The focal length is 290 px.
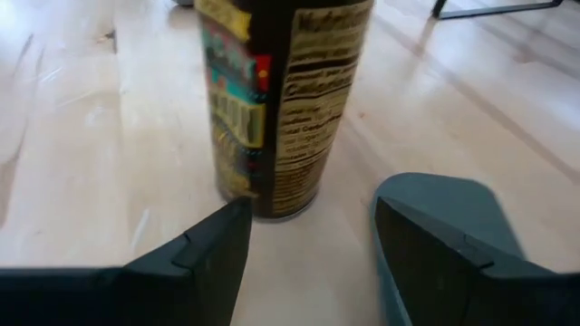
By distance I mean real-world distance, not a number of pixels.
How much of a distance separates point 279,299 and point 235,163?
0.170ft

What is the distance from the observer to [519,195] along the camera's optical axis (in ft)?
0.49

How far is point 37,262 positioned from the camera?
10.7cm

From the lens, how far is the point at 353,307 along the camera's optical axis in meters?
0.11

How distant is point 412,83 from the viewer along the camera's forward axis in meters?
0.21

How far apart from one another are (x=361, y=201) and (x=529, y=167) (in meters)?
0.11

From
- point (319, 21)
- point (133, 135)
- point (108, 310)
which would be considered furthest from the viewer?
point (133, 135)

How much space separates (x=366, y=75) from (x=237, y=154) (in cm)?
14.7

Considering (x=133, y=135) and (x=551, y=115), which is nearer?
(x=133, y=135)

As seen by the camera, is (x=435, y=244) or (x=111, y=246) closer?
(x=435, y=244)

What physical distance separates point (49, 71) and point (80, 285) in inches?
8.05

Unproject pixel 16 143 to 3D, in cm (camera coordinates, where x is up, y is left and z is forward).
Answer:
(1.0, 13.2, 14.2)

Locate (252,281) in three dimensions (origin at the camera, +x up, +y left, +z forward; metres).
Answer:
(-0.044, 0.014, 0.110)

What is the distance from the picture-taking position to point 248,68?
0.239 feet

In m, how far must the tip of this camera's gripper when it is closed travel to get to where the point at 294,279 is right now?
0.03

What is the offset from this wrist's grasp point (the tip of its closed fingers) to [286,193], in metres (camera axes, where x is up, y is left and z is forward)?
(0.007, 0.012, 0.005)

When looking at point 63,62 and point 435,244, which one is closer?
point 435,244

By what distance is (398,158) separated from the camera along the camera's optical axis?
0.16 meters

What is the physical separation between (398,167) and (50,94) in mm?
199

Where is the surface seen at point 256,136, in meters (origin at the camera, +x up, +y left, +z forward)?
(0.008, 0.010, 0.090)

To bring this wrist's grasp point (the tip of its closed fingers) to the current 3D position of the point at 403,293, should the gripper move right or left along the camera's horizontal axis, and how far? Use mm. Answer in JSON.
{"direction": "right", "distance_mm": 24}

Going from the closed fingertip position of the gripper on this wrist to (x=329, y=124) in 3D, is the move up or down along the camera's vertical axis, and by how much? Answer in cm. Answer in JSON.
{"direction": "up", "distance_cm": 3.1}

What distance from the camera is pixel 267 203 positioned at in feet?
0.38

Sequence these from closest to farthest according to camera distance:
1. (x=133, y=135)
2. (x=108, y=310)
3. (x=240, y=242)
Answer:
(x=108, y=310) < (x=240, y=242) < (x=133, y=135)

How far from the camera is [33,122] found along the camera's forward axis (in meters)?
0.15

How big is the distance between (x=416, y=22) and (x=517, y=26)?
0.11 metres

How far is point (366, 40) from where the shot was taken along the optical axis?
9.77 inches
